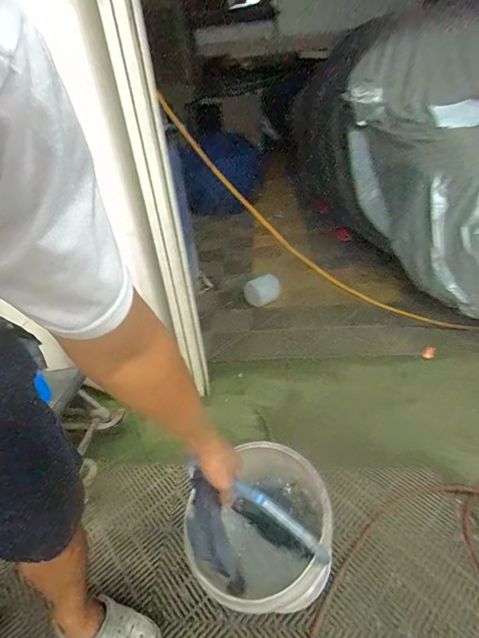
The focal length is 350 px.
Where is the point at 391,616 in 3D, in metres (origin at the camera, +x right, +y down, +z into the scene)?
(0.356, 0.699, 0.832)

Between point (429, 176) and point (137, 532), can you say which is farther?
point (429, 176)

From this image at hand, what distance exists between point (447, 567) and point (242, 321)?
123.0 cm

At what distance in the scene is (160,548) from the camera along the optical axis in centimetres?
96.4

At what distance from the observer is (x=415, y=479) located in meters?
1.084

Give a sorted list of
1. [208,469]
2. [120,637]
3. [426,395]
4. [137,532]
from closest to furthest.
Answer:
1. [208,469]
2. [120,637]
3. [137,532]
4. [426,395]

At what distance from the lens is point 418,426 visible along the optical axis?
4.195 feet

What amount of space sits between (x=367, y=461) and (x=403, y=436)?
0.193 metres

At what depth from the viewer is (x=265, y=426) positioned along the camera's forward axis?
4.197 ft

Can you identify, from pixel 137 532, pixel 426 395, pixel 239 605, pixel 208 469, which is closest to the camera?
pixel 208 469

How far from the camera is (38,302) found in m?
0.255

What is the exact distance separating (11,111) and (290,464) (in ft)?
2.613

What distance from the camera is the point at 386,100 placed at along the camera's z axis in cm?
170.9

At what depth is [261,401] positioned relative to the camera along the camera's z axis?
1454mm

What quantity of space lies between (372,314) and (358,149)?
901 millimetres

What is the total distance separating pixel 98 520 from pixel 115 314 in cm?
98.2

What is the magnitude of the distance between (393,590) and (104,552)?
750mm

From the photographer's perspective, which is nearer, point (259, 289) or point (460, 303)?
point (460, 303)

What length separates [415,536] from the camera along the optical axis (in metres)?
0.947

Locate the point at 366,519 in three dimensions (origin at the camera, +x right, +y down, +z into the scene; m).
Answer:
(0.359, 0.565, 0.999)

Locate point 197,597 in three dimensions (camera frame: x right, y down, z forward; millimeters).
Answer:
(-104, 694, 883)

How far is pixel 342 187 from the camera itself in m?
2.138
